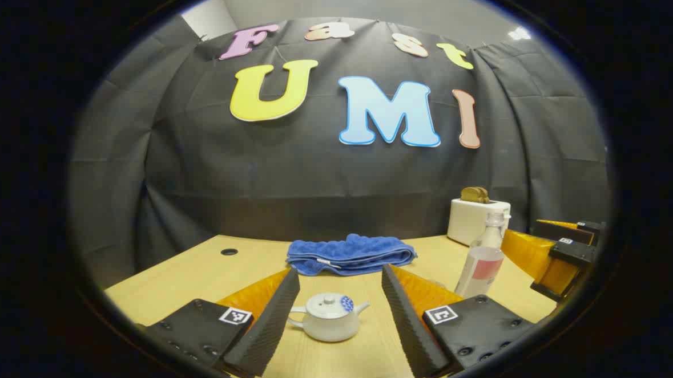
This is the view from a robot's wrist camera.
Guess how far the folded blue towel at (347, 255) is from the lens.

0.462 meters

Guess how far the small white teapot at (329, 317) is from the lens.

0.177 meters

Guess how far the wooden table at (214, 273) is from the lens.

0.334 meters

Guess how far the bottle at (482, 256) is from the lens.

0.167 meters

